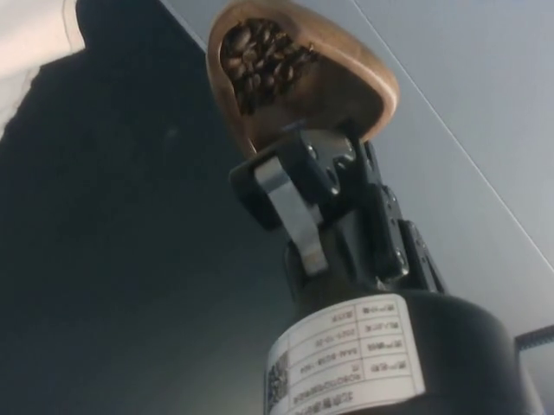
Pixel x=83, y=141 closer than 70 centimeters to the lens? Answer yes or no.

no

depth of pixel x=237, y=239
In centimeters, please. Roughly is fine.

126 centimeters.

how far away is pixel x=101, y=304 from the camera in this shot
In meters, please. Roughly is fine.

1.01 meters or so.

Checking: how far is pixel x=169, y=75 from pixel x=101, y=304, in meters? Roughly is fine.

roughly 0.57 meters

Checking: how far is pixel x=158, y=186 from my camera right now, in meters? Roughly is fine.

1.16 meters from the camera.

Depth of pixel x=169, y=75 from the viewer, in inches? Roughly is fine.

The depth is 49 inches.

